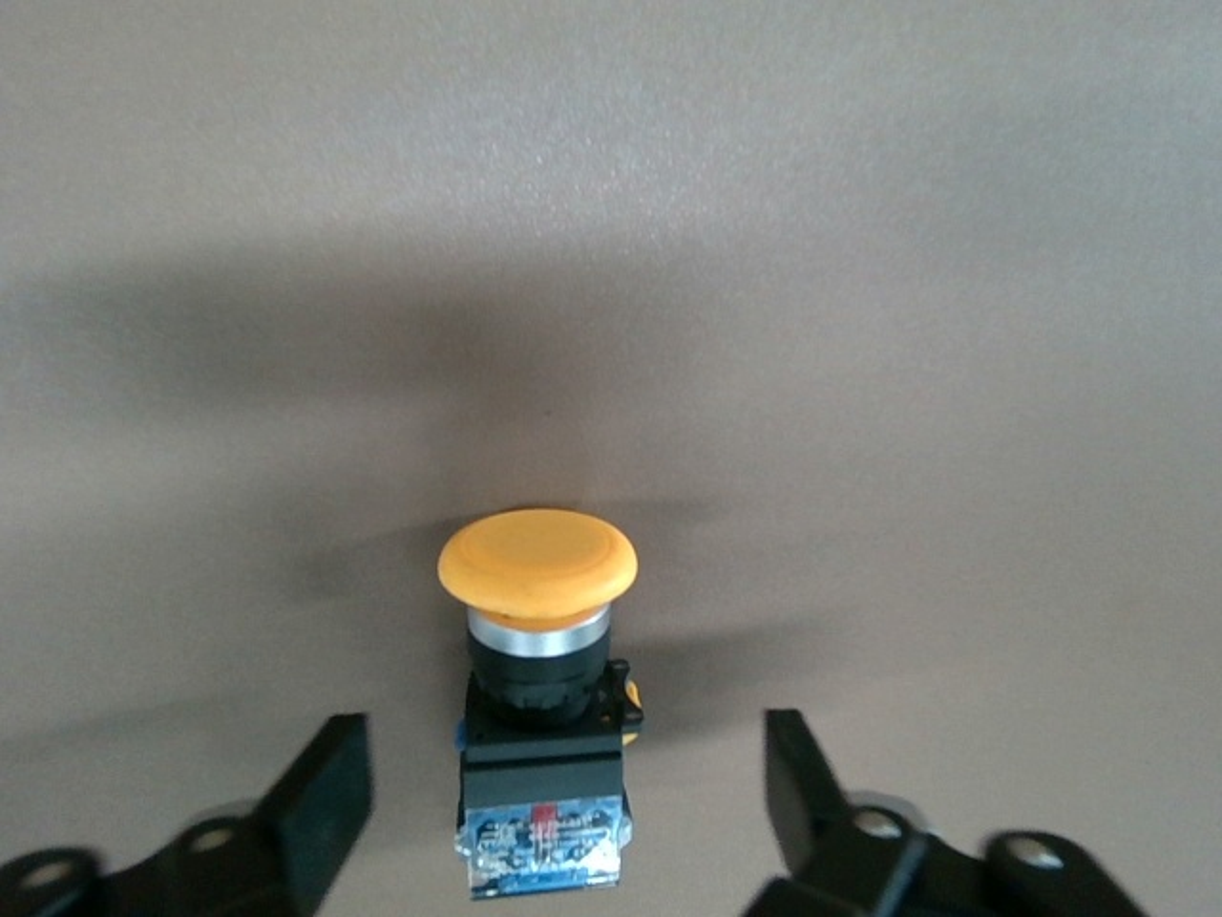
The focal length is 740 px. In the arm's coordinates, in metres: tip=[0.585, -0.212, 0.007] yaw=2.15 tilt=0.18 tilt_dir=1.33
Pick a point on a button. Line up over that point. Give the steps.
Button: at (541, 717)
Spot straight below the gripper: (567, 730)
Gap right in the picture ≈ -0.006 m
Gap up in the picture ≈ 0.015 m
Picture right, in the arm's axes = (cos(yaw), sin(yaw)) = (cos(2.15), sin(2.15)) = (-0.547, 0.837)
Picture up, in the arm's axes = (-sin(yaw), cos(yaw)) = (-0.837, -0.547)
Move = gap right × picture right + gap up × picture up = -0.006 × (-0.547, 0.837) + 0.015 × (-0.837, -0.547) = (-0.009, -0.013) m
Goal = tip + move = (0.585, -0.212) + (-0.009, -0.013) = (0.576, -0.225) m
Distance to move = √((-0.009)² + (-0.013)²) = 0.016 m
Lined up to begin with (within 0.02 m)? 0.016 < 0.02, so yes
